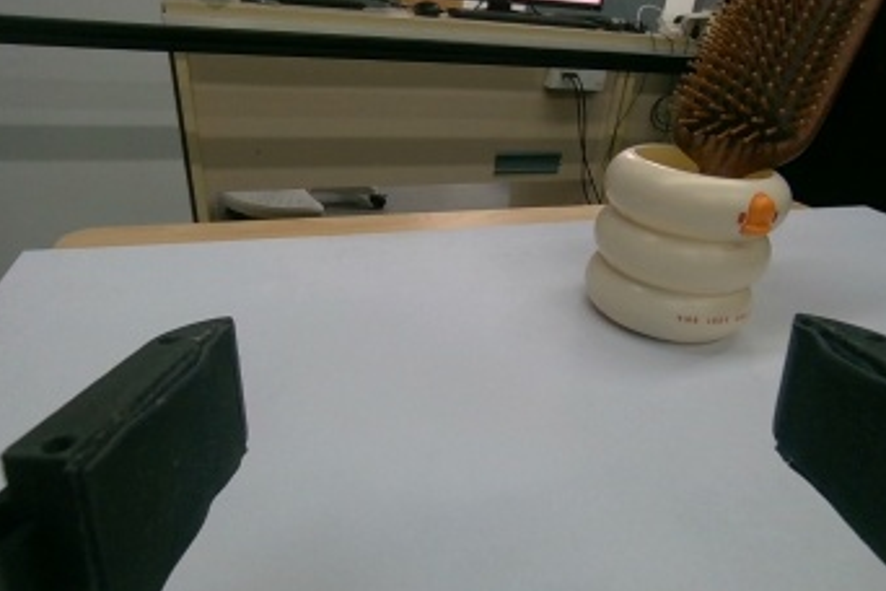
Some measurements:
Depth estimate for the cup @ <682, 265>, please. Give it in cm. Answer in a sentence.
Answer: Looking through the camera, the cup @ <682, 265> is about 30.6 cm away.
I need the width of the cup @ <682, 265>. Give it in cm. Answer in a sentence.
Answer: To fit around the cup @ <682, 265>, the fingers should spread 9.6 cm.
